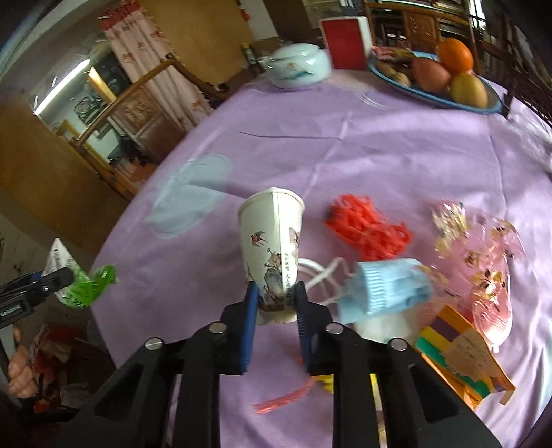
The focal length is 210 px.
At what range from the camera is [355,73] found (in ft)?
1.144

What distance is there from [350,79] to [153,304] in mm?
529

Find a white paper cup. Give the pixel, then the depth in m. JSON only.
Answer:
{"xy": [271, 234], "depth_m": 0.127}

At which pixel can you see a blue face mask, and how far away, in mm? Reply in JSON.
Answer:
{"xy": [390, 289], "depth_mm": 128}

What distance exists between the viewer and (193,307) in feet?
0.670

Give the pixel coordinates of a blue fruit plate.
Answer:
[483, 105]

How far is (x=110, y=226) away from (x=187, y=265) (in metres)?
1.638

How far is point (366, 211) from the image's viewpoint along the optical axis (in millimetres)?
160

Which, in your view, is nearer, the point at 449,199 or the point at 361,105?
the point at 449,199

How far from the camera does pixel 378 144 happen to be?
229 mm

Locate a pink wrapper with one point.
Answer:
[483, 262]

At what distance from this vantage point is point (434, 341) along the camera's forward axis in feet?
0.366

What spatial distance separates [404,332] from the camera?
0.427ft

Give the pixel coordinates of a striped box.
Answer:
(462, 355)

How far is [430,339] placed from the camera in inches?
4.50

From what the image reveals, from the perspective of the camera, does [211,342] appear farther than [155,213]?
No

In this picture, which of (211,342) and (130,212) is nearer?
(211,342)

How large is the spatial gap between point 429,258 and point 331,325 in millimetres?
128

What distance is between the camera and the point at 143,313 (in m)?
0.222

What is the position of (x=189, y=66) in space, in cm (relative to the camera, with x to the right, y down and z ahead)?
(-77.7, -148.2, 129.8)

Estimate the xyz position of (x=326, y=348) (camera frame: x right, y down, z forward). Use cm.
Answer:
(1.8, 4.3, 7.1)

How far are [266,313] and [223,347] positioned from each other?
52mm
